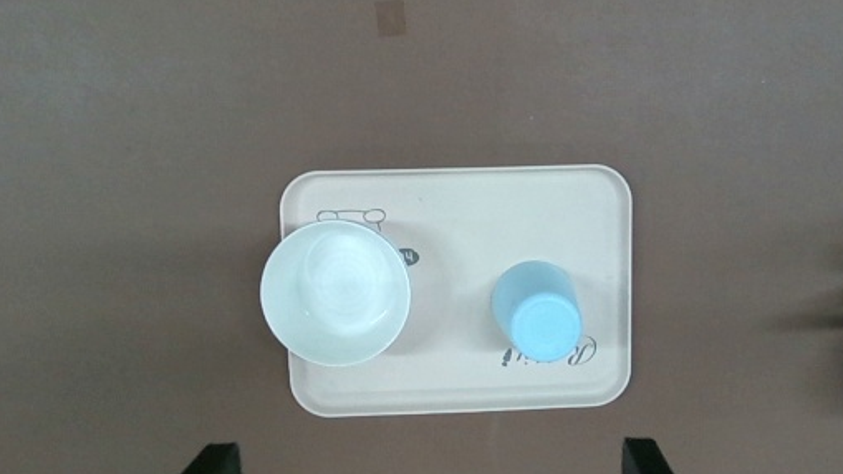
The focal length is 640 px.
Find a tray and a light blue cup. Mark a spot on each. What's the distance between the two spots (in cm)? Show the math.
Tray: pixel (461, 226), depth ≈ 56.9 cm
Light blue cup: pixel (534, 300), depth ≈ 48.7 cm
Gap across the image ≈ 7.9 cm
Depth gap = 56.9 − 48.7 = 8.2 cm
Total distance = √(gap across the image² + depth gap²) = √(7.9² + 8.2²) = 11.4 cm
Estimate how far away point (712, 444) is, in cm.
60.4
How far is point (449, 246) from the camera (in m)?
0.57
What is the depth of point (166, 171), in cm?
55.4
